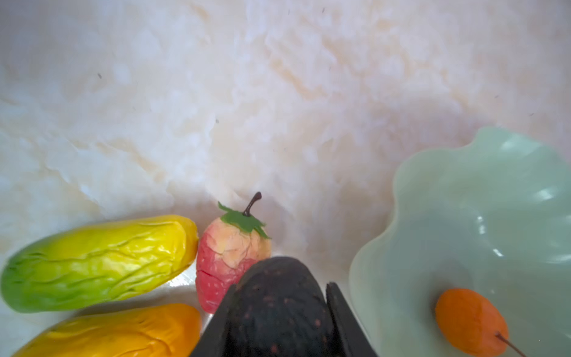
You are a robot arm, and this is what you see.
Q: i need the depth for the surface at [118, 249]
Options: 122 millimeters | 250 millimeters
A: 122 millimeters
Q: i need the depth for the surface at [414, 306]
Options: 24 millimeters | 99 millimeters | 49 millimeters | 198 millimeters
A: 198 millimeters
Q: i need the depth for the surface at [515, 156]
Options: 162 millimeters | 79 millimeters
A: 162 millimeters
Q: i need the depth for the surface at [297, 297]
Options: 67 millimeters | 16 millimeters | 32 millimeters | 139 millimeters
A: 67 millimeters
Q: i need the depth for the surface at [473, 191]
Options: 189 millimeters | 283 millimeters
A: 189 millimeters
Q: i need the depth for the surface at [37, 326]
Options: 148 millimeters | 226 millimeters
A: 148 millimeters
